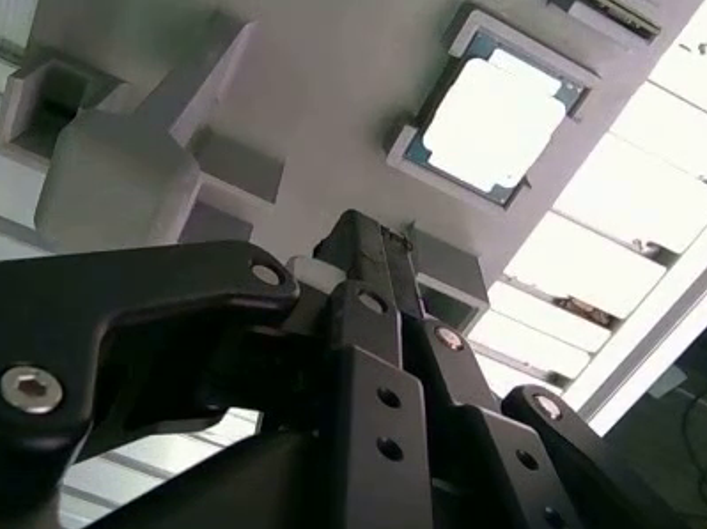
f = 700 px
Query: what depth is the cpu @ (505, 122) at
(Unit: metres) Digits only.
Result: 0.268
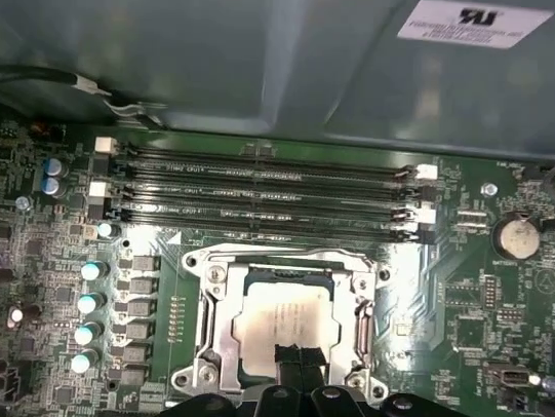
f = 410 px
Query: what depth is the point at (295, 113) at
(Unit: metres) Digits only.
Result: 0.173
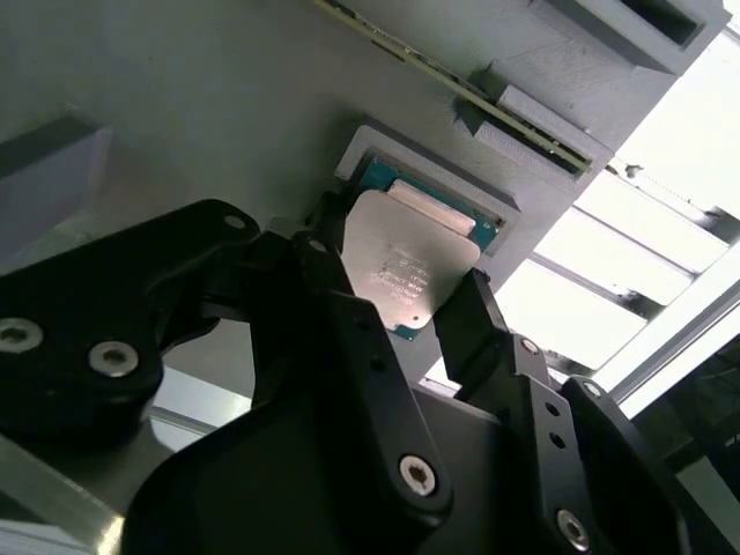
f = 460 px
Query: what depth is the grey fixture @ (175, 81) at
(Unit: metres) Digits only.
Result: 0.135
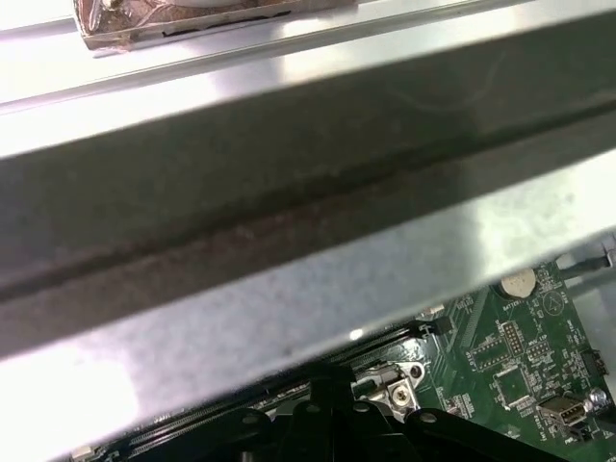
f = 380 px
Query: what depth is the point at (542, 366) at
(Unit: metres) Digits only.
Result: 0.193
